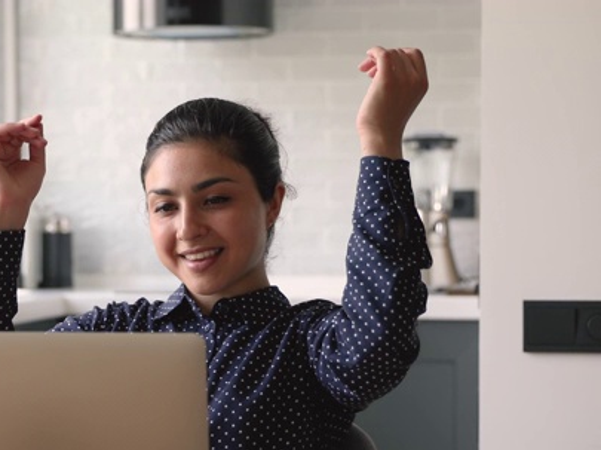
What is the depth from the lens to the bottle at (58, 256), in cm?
444.1
